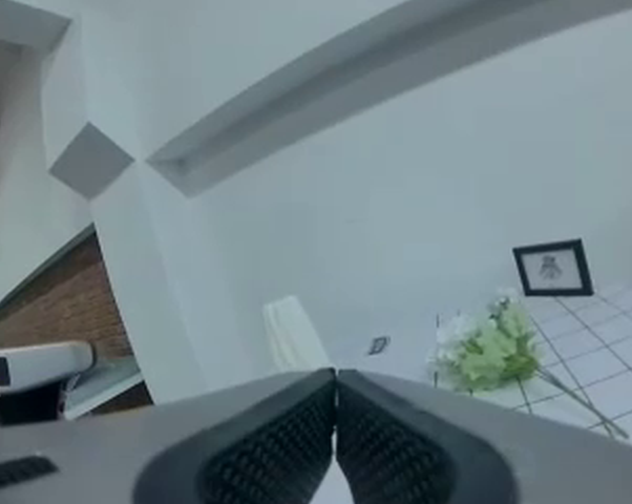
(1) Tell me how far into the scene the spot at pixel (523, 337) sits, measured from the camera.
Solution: The spot at pixel (523, 337) sits about 37.0cm away.
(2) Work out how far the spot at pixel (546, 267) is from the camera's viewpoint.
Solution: Approximately 54.6cm.
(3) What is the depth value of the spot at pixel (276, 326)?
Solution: 39.0cm from the camera.
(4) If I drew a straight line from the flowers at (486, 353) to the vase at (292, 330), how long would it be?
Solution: It comes to 24.6cm.
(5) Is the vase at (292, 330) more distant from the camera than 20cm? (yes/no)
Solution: Yes.
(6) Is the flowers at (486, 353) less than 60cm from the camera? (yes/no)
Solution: Yes.
